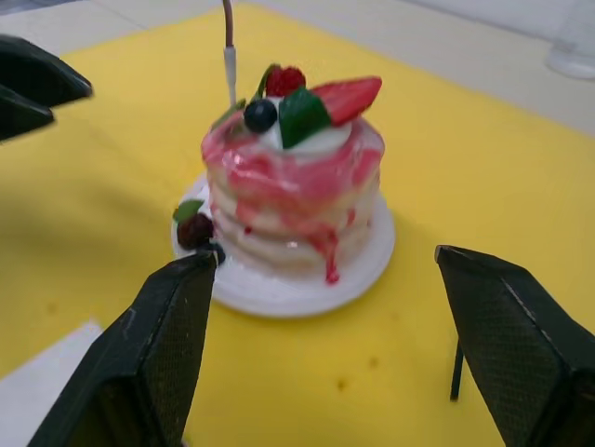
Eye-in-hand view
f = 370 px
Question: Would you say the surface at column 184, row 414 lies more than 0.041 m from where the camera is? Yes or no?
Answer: yes

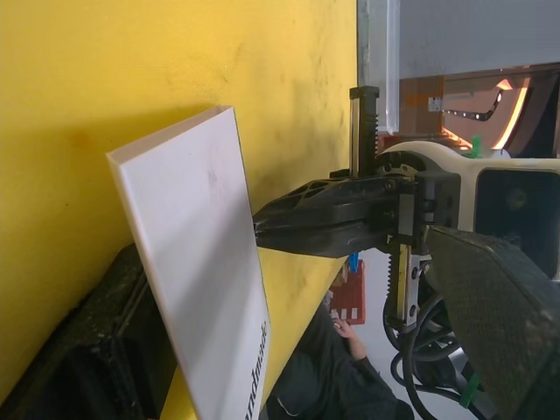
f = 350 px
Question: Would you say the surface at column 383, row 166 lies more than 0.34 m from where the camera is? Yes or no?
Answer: no

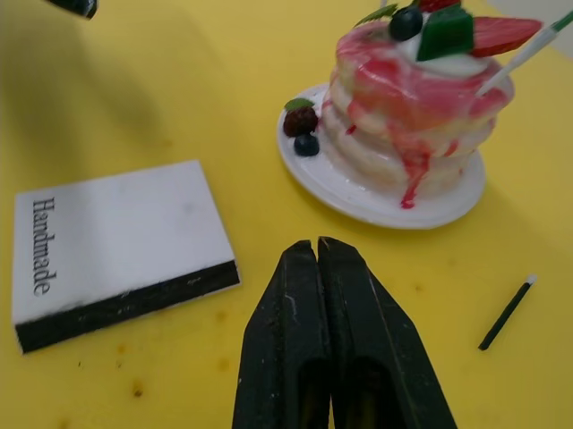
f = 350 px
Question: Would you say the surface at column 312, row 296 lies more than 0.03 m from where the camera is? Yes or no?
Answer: yes

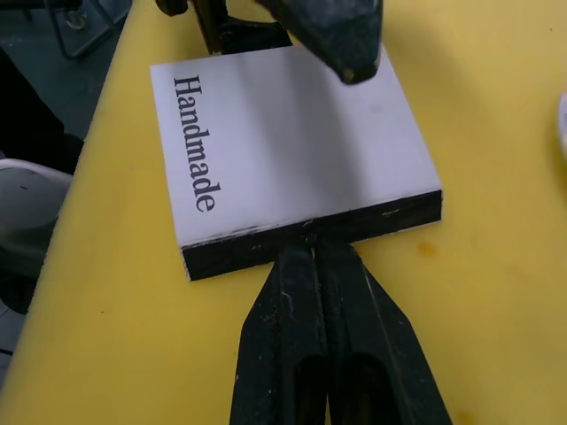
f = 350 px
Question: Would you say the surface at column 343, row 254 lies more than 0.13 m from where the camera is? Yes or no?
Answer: no

